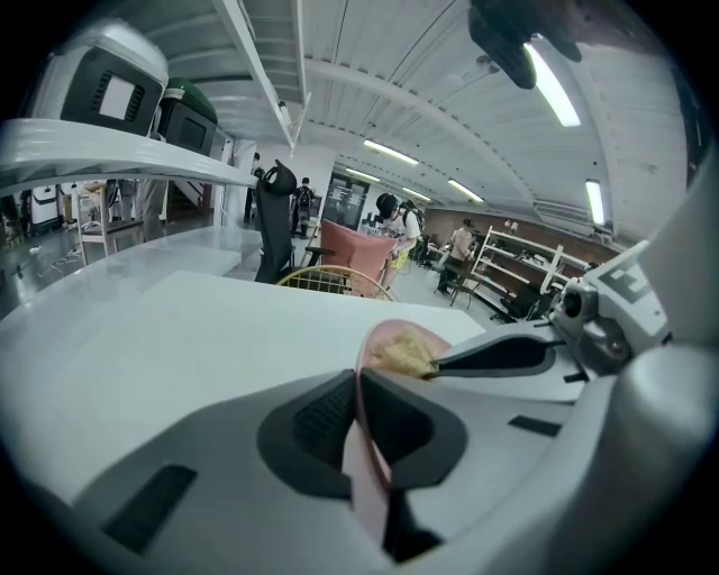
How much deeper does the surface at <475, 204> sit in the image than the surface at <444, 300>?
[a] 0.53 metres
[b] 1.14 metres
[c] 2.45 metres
b
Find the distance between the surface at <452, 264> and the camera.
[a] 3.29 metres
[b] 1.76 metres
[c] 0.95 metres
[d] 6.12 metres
a
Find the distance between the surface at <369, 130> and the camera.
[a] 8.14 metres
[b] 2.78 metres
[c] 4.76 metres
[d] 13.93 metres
b
